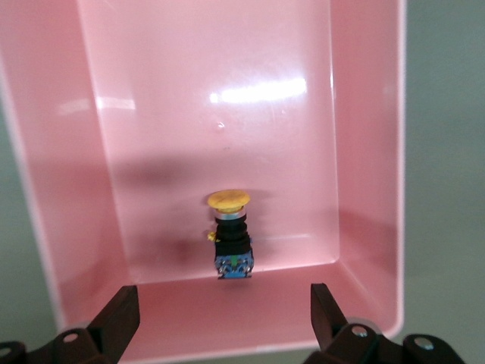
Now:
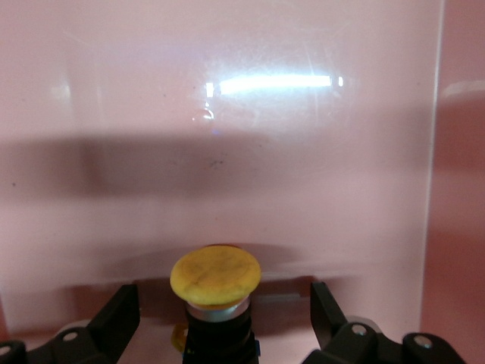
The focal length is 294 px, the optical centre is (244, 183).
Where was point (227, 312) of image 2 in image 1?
[235, 214]
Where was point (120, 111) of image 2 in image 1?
[178, 125]
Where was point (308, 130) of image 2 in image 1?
[270, 129]
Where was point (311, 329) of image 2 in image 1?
[280, 235]
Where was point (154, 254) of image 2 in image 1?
[196, 197]
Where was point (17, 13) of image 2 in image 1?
[131, 83]
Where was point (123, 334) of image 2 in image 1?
on the gripper
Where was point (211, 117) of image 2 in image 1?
[222, 126]
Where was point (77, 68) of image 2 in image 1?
[157, 106]
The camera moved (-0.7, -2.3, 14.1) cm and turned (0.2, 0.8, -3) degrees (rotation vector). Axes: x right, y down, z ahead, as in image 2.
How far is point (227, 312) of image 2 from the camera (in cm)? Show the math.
In image 1: (235, 214)
Lens distortion: small
Corrected for the turn = (235, 214) rotated by (-0.2, -0.8, 3) degrees = (229, 214)
Shift in y = 214 - 312 = -98 px
Pixels from centre = 214 - 183 = 31 px
Depth = (focal length · move down - pixels from centre · move ahead) / shift = (294 · (-2.3) - 31 · 14.1) / (-98) = (-676.2 - 437.1) / (-98) = -1113.3 / (-98) = 11.4 cm
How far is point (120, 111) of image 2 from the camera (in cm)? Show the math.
In image 1: (178, 125)
Lens distortion: small
Corrected for the turn = (178, 125) rotated by (-0.2, -0.8, 3) degrees = (177, 122)
Shift in x = 177 - 120 = 57 px
Pixels from centre = 177 - 244 = -67 px
Depth = (focal length · move right - pixels from centre · move ahead) / shift = (294 · (-0.7) - (-67) · 14.1) / 57 = (-205.8 - (-944.7)) / 57 = 738.9 / 57 = 13.0 cm
